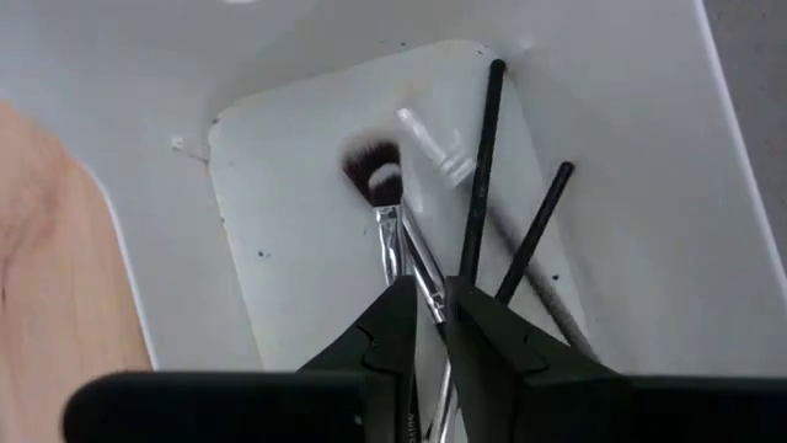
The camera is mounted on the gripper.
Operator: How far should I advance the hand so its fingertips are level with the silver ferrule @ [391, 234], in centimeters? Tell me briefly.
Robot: The approach depth from the fingertips to the silver ferrule @ [391, 234] is about 3.3 cm.
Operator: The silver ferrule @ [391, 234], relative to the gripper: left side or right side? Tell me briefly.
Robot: From the hand's current position, the silver ferrule @ [391, 234] is to the left.
